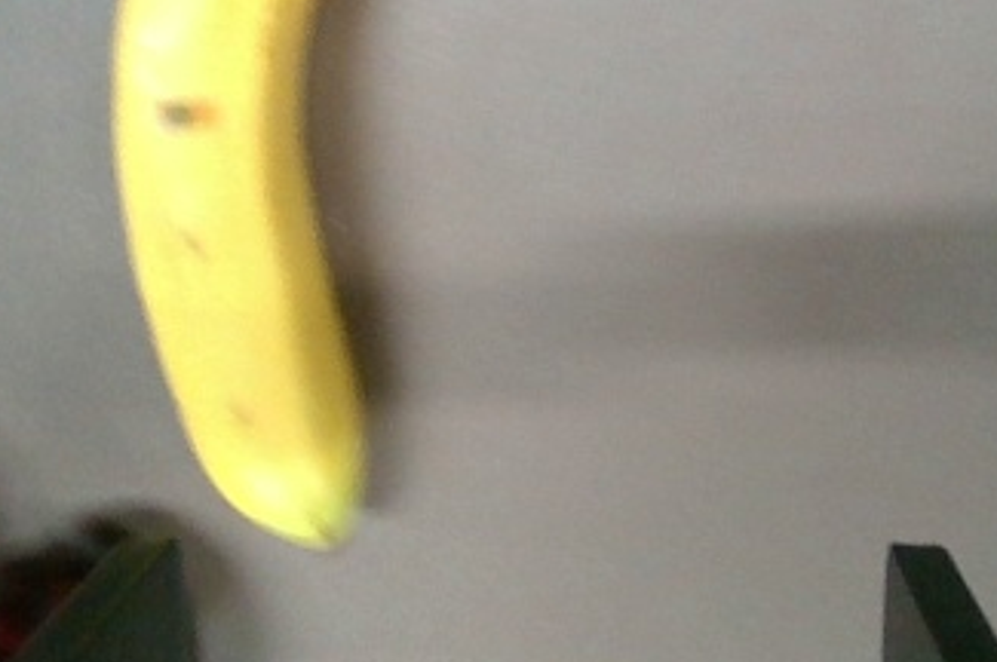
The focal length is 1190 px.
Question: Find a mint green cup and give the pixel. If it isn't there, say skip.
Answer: skip

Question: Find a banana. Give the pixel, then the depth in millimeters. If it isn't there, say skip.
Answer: [243, 99], 236 mm

